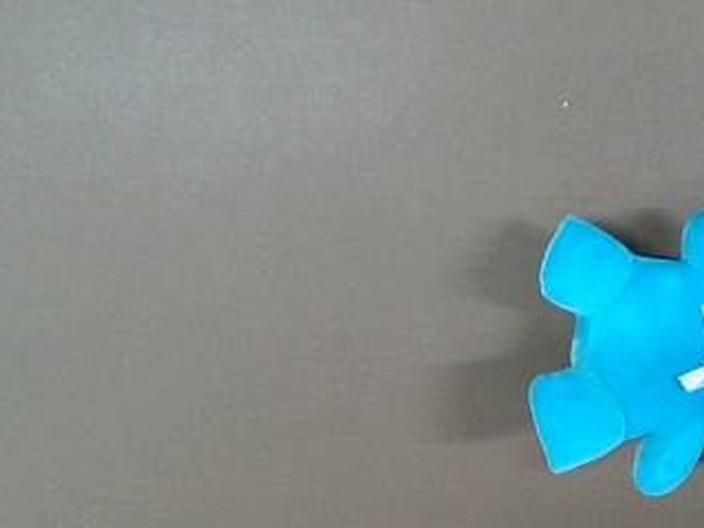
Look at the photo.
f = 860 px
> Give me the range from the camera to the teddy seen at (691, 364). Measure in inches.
19.1 in
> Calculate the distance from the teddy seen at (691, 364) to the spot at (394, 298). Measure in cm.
18.8 cm
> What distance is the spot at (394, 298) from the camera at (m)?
0.550 m
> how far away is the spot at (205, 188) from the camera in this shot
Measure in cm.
55.7 cm
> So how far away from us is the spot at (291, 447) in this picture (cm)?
57.8 cm
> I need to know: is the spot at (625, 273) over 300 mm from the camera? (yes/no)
Yes
